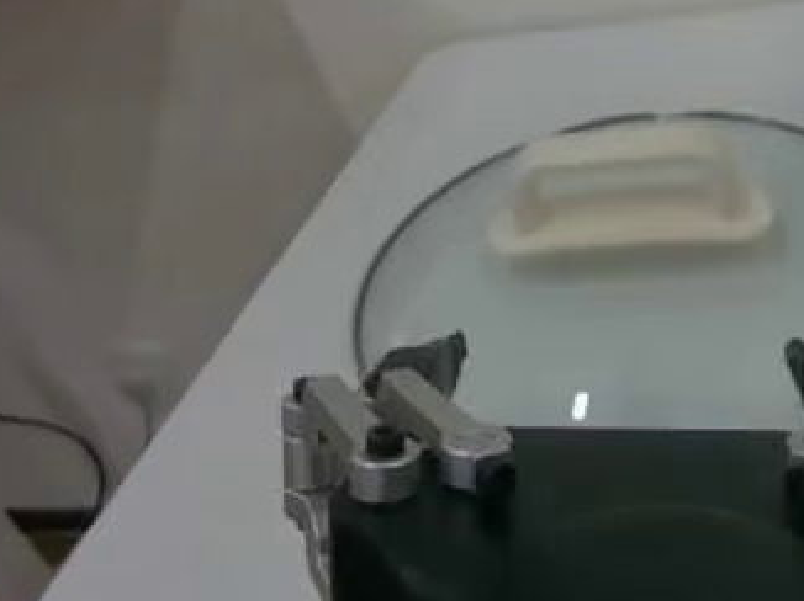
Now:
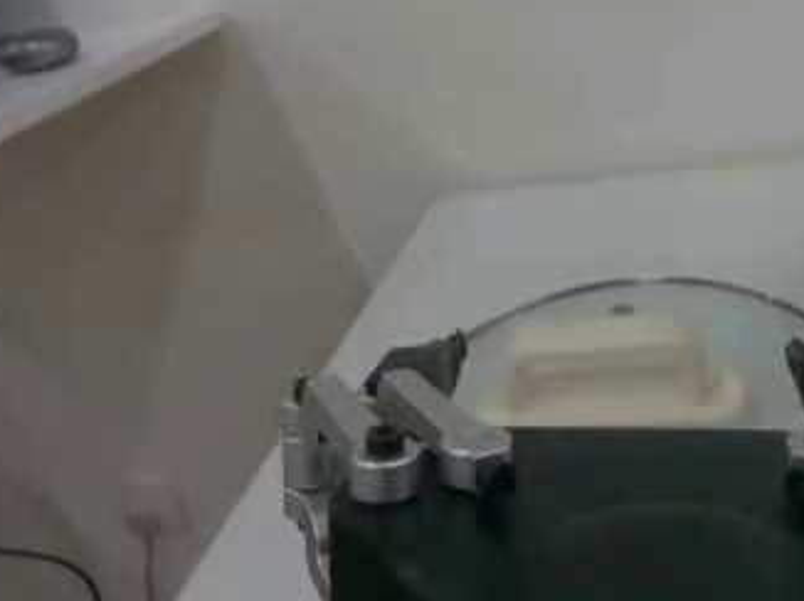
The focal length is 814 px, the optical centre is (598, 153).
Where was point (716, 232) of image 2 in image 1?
[732, 70]
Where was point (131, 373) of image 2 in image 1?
[117, 239]
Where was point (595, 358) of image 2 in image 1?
[614, 168]
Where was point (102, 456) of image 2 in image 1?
[92, 325]
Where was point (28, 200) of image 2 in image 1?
out of view
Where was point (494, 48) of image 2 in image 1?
out of view
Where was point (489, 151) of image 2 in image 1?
out of view
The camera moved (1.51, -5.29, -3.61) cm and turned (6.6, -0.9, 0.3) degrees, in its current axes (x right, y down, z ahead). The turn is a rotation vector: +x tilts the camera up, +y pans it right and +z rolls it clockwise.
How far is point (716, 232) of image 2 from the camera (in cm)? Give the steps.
Same point in image 1: (732, 70)
Lens distortion: small
With the camera's turn undone = (732, 70) rotated by (-6.6, 0.9, -0.3) degrees = (744, 163)
Disparity in y = 163 - 232 = -69 px
Pixels from centre = 163 - 153 = 10 px
Depth = (focal length × move down - pixels from centre × move ahead) / disparity = (814 × (-5.29) - 10 × (-3.61)) / (-69) = (-4306.06 - (-36.1)) / (-69) = -4269.96 / (-69) = 61.9 cm
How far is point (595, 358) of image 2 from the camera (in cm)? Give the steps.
Same point in image 1: (614, 168)
Lens distortion: small
With the camera's turn undone = (614, 168) rotated by (-6.6, 0.9, -0.3) degrees = (627, 262)
Disparity in y = 262 - 358 = -96 px
Pixels from centre = 262 - 153 = 109 px
Depth = (focal length × move down - pixels from centre × move ahead) / disparity = (814 × (-5.29) - 109 × (-3.61)) / (-96) = (-4306.06 - (-393.49)) / (-96) = -3912.57 / (-96) = 40.8 cm
